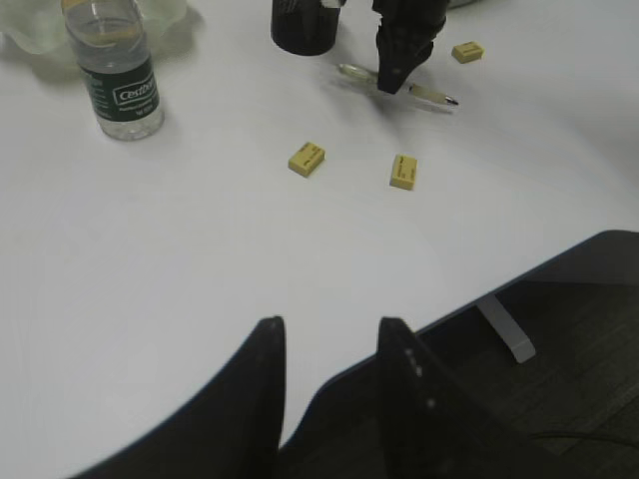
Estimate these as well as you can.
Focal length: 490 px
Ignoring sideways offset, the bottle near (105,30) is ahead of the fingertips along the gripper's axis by 0.304 metres.
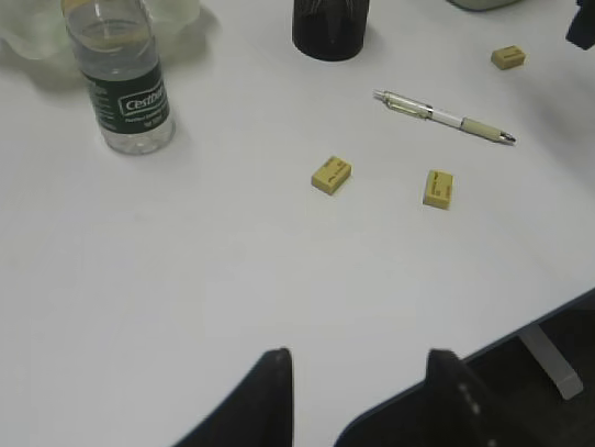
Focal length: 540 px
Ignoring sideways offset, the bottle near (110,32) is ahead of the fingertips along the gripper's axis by 0.304 metres.
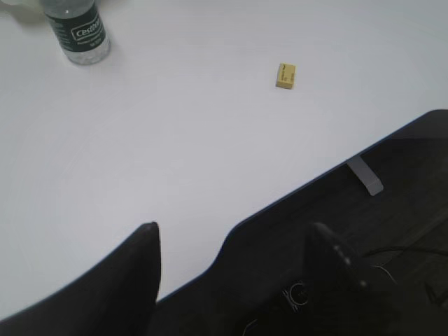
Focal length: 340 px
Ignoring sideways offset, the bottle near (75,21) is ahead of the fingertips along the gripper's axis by 0.313 metres.
